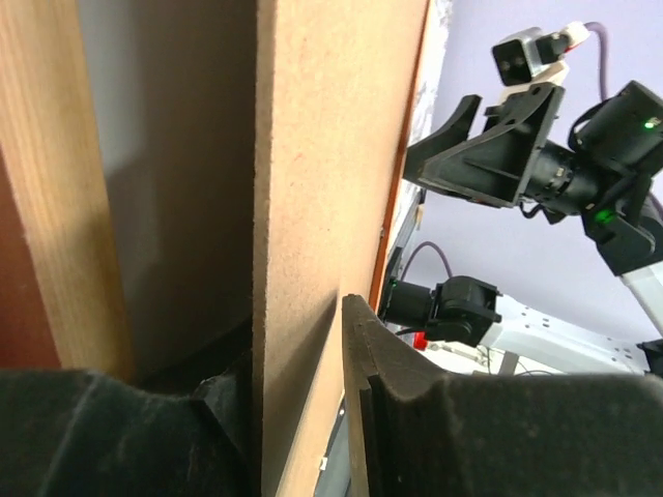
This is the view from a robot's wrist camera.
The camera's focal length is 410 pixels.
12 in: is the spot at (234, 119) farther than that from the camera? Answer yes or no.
No.
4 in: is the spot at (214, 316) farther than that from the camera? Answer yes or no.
Yes.
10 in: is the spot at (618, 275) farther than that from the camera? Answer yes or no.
Yes.
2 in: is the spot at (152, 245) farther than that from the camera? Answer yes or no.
Yes.
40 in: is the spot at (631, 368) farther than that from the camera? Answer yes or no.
No.
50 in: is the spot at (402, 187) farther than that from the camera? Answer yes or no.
No.
